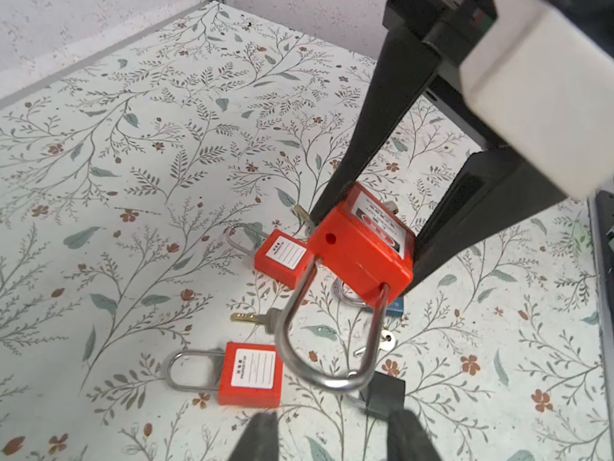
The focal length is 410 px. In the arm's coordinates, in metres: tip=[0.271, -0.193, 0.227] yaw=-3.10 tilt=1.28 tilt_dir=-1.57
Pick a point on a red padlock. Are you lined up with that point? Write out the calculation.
Red padlock: at (362, 241)
Spot straight below the gripper: below the image
Gap right in the image ≈ 0.014 m
Gap up in the image ≈ 0.066 m
Image right, in the arm's axes = (cos(yaw), sin(yaw)) = (cos(-3.10), sin(-3.10)) = (-0.999, -0.042)
Image up, in the arm's axes = (-sin(yaw), cos(yaw)) = (0.042, -0.999)
Move = gap right * image right + gap up * image up = 0.014 * (-0.999, -0.042) + 0.066 * (0.042, -0.999) = (-0.011, -0.067) m
Goal = tip + move = (0.271, -0.193) + (-0.011, -0.067) = (0.260, -0.260) m
Length of the move = sqrt((-0.011)^2 + (-0.067)^2) = 0.068 m
Lined up (within 0.02 m)? 0.068 >= 0.02, so no
